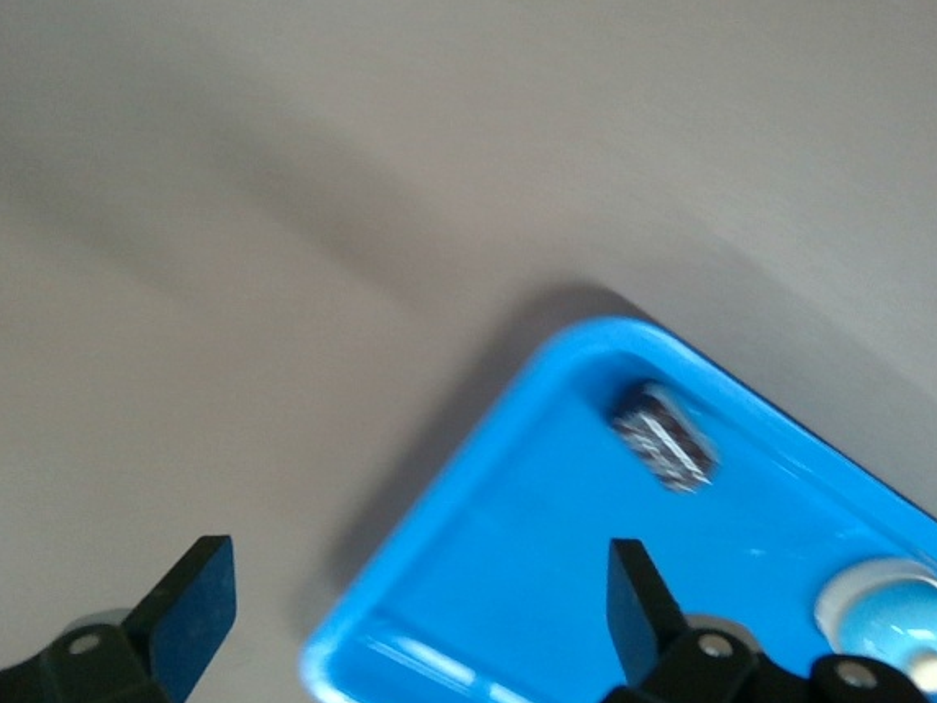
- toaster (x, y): Not visible.
- tray (x, y): (423, 587)
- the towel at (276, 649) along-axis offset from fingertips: Not visible.
